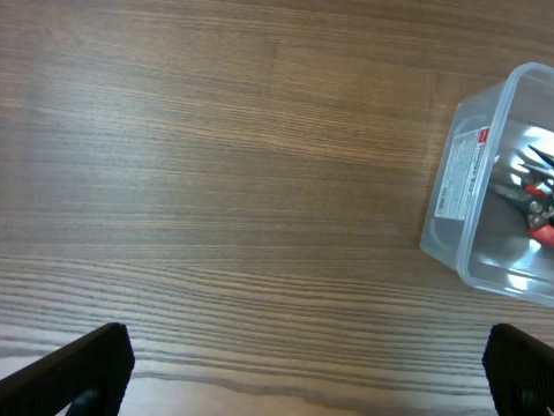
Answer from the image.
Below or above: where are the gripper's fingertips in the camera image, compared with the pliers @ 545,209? Below
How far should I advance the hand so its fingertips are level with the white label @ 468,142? About 0.253m
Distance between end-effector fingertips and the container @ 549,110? About 0.404m
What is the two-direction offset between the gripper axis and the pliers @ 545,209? Right: 0.248m, down: 0.101m
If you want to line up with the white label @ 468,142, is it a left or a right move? Right
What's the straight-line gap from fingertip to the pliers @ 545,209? About 0.391m
